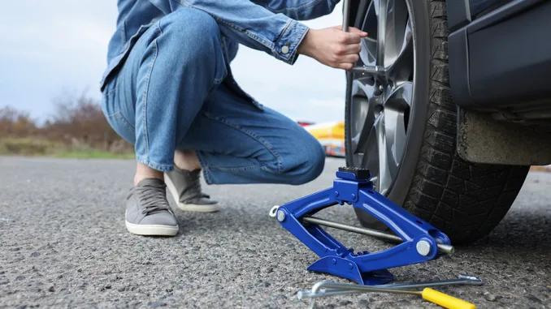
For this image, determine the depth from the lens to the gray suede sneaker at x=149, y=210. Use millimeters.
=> around 1542 millimeters
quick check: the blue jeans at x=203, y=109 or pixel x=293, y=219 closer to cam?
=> pixel x=293, y=219
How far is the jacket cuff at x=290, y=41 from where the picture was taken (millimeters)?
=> around 1434 millimeters
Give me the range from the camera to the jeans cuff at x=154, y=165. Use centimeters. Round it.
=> around 154 centimeters
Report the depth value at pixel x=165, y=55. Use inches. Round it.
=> around 60 inches
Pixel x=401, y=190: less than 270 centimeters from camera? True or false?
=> true
